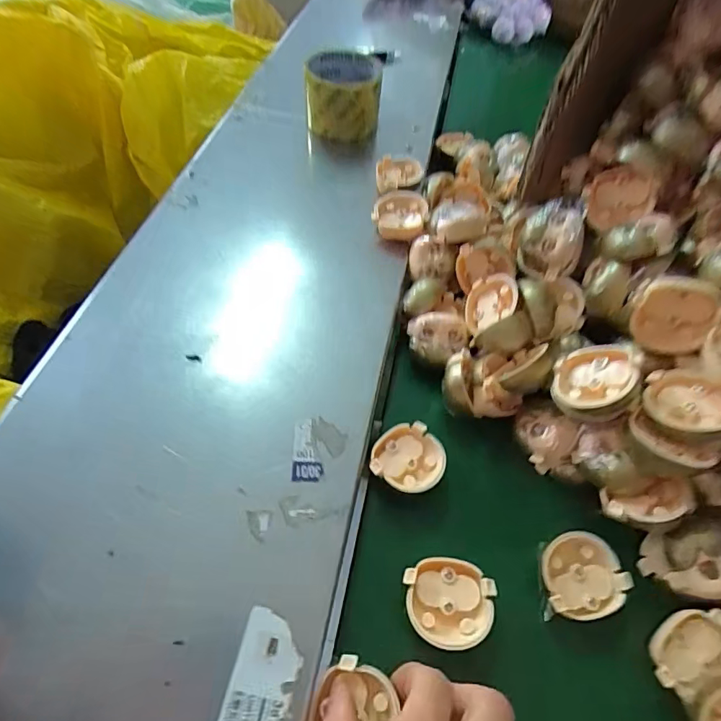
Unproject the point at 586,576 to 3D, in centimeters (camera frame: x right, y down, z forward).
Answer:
(13.8, 13.2, 28.0)

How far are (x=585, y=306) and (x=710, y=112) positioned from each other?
143 millimetres

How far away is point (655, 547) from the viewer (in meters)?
0.293

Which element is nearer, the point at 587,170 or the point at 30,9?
the point at 587,170

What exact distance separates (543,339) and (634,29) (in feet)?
0.757

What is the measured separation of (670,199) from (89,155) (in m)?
0.818

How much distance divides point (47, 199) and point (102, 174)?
114mm

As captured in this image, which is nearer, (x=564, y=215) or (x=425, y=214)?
(x=564, y=215)

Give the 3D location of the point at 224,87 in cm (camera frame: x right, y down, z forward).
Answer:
(-20.7, -41.6, 69.8)

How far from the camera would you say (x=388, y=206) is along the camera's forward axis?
427 millimetres

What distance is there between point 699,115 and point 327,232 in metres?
0.348

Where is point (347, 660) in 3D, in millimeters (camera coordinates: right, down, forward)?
(-7, 160, 244)

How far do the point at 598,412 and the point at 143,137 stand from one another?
2.564ft

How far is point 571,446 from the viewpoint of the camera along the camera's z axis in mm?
312

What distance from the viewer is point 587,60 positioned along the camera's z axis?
1.080 feet

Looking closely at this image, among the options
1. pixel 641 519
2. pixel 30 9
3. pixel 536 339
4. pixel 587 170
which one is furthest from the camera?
pixel 30 9

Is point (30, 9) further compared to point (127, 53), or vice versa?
point (127, 53)

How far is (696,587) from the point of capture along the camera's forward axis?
0.269 meters

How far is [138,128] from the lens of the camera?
0.738 m

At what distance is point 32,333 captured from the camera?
2.311 feet

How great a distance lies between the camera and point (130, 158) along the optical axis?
74.7cm

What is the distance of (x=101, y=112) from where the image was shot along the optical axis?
71.5cm

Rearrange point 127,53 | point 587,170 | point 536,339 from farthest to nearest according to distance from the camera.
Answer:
point 127,53, point 587,170, point 536,339
